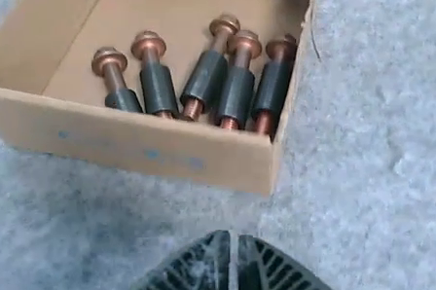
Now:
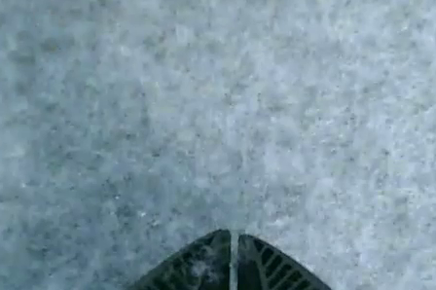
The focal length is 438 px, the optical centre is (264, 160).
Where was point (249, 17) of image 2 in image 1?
hidden
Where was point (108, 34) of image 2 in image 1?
out of view
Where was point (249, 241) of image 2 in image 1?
on the gripper
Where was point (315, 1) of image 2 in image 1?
[336, 279]
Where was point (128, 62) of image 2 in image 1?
out of view
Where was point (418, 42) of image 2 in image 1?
out of view
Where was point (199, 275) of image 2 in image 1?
on the gripper
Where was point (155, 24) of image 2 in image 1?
hidden
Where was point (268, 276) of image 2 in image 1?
on the gripper
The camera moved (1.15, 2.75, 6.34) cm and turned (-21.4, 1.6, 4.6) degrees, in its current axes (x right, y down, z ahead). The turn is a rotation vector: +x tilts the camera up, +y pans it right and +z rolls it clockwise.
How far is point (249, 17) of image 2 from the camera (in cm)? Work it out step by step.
Match in image 1: hidden, so can't triangulate
Depth by eye ≈ 14.6 cm
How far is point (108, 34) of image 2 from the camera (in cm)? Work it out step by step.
Match in image 1: out of view, so can't triangulate
Depth by eye ≈ 14.7 cm
